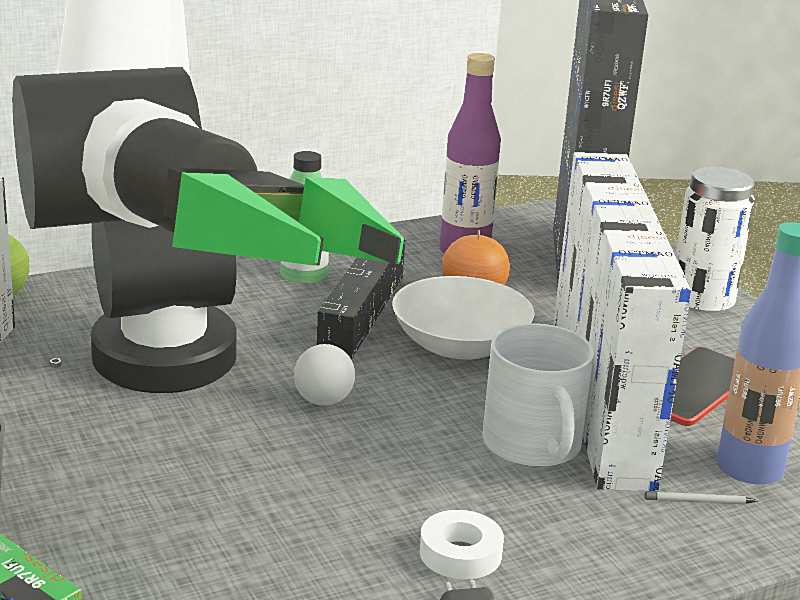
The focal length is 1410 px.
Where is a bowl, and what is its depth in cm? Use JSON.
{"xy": [459, 314], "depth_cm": 147.5}
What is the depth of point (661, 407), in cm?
117.9
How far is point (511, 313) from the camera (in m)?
1.454
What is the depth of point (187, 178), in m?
0.806
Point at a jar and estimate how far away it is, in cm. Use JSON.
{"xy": [714, 236], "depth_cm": 148.7}
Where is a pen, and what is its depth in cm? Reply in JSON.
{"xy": [698, 498], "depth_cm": 120.3}
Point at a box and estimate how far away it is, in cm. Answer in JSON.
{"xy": [357, 303], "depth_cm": 140.2}
